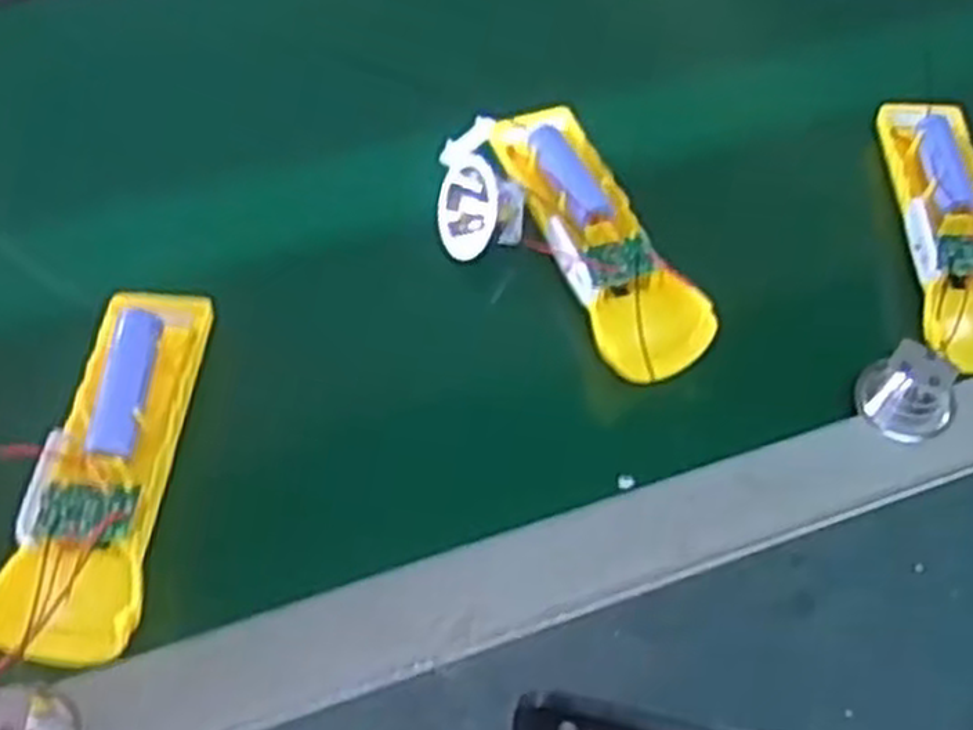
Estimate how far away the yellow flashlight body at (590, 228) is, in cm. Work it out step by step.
Opposite edges: (541, 110), (680, 374)
True size ≈ 13.8 cm
Apparent size = √((680 − 541)² + (374 − 110)²) = 298 px
Focal length ≈ 1050 px
Distance = focal length × true size ÷ apparent size = 1050 × 13.8 ÷ 298 = 48.6 cm
